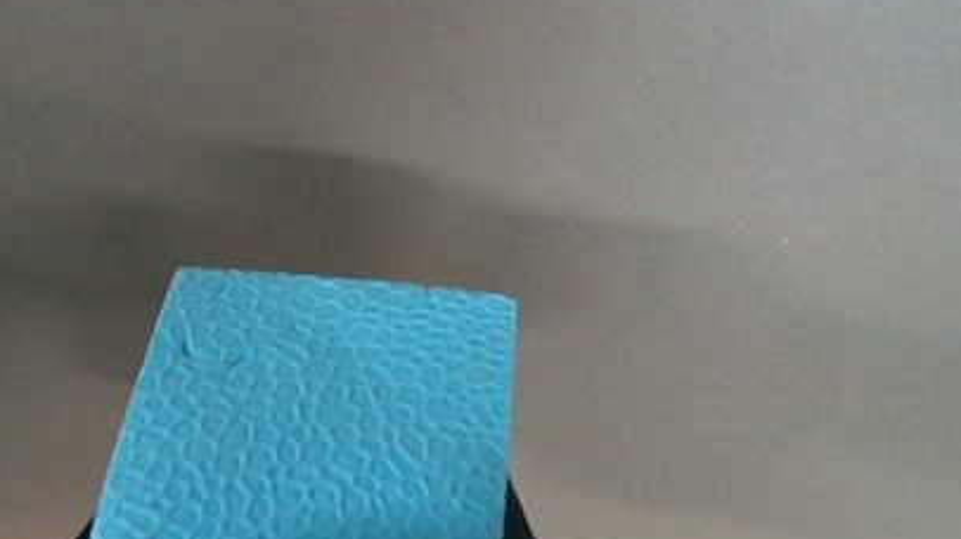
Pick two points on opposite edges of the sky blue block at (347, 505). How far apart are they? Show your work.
Real span ≈ 5.4 cm
Opposite edges: (102, 493), (501, 514)
Span in pixels = √((501 − 102)² + (514 − 493)²) = 400 px
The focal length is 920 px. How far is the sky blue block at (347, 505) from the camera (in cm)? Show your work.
Distance from the camera = focal length × real span ÷ span in pixels = 920 × 5.4 ÷ 400 = 12.4 cm
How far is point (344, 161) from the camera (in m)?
0.23
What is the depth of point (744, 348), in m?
0.23
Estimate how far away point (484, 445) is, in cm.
12.9
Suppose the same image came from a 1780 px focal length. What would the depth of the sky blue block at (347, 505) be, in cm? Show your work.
Distance from the camera = focal length × real span ÷ span in pixels = 1780 × 5.4 ÷ 400 = 24.0 cm
